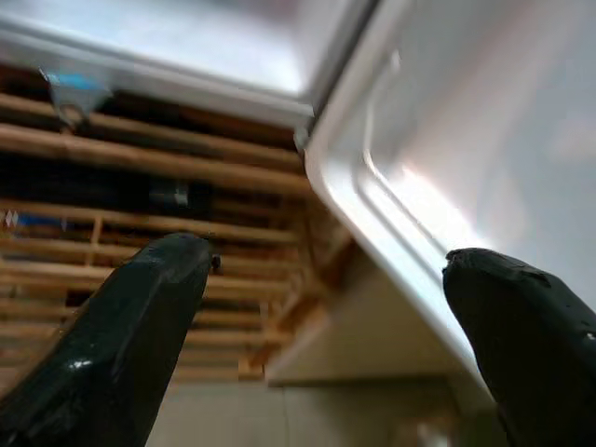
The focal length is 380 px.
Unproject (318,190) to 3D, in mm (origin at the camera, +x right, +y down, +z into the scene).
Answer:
(11, -15, 205)

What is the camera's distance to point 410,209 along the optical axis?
201mm

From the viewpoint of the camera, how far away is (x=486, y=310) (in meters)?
0.083

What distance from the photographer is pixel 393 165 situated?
20.7cm

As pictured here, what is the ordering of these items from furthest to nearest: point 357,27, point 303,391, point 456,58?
point 303,391 > point 357,27 > point 456,58

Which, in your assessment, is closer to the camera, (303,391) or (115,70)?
(115,70)

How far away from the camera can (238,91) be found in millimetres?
296

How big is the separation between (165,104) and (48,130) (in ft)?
0.270

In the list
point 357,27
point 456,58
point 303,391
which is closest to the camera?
point 456,58

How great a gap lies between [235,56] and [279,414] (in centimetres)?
75.4

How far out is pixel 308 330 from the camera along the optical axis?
56.9 cm

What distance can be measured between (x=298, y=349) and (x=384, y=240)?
18.50 inches

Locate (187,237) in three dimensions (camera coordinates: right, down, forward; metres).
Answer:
(-0.028, 0.005, 0.094)

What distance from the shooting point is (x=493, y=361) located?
0.082 metres

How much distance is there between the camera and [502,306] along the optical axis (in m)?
0.077

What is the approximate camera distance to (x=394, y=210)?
200 mm

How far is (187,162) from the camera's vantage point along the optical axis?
285 millimetres

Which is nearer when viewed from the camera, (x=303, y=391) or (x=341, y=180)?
(x=341, y=180)

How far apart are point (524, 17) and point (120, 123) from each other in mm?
261

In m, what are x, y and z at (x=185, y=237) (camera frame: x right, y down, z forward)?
(-0.028, 0.005, 0.094)

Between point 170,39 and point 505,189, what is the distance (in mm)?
274

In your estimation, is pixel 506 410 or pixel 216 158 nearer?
pixel 506 410

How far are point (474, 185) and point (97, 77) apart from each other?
0.848 ft
